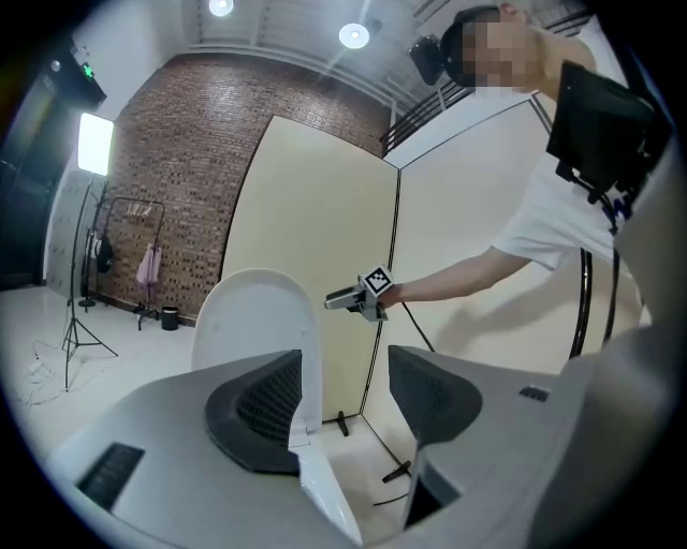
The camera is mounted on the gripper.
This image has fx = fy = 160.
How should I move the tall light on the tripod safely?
Hold its stand, mind the cables

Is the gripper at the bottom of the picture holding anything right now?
No, its jaws are open with nothing between them.

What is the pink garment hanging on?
A clothes rack

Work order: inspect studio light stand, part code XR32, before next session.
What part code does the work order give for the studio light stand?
XR32

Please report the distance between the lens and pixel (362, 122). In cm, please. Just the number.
249.2

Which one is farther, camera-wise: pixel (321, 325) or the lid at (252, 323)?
pixel (321, 325)

